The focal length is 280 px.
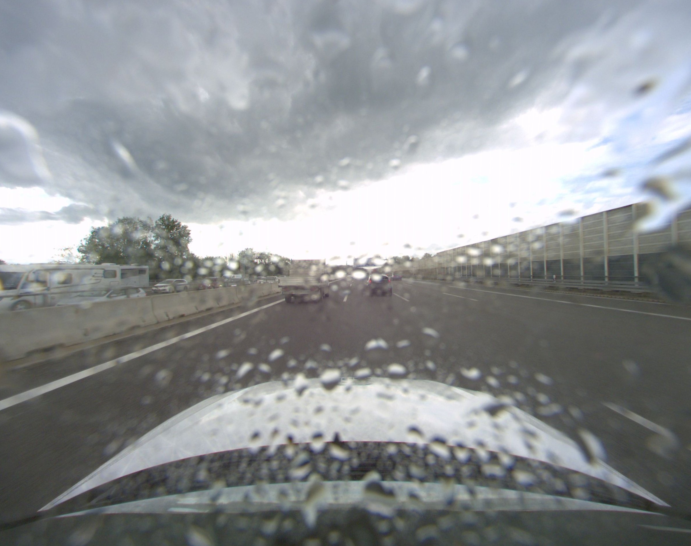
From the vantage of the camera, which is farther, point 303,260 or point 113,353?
point 303,260

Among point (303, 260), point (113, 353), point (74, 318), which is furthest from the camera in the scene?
point (303, 260)

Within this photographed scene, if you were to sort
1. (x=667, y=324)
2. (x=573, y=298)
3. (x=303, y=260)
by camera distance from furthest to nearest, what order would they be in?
(x=573, y=298), (x=303, y=260), (x=667, y=324)

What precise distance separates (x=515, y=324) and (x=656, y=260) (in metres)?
15.1

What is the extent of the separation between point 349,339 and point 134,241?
80.8 m

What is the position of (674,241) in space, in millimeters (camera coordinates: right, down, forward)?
(17460, -1667, 14942)

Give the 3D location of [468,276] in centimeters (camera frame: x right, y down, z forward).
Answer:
(1879, 46, 4300)

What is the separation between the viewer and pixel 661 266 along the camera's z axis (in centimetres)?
1572

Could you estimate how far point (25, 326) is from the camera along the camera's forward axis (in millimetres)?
5128

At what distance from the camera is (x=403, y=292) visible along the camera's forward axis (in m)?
22.1

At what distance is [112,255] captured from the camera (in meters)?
69.1

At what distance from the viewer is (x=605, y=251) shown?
19.2 m

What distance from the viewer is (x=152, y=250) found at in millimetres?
72019

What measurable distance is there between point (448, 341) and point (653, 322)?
699cm

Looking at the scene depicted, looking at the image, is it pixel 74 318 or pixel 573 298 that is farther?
pixel 573 298

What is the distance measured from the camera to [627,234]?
17.6 metres

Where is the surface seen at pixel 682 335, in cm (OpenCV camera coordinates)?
(798, 145, 667)

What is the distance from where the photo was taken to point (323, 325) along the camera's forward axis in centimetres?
825

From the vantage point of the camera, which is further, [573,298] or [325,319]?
[573,298]

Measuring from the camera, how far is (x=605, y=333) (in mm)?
6902

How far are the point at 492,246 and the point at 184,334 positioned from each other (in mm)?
35843

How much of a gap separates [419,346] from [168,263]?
87248mm

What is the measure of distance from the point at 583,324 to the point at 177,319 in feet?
40.2
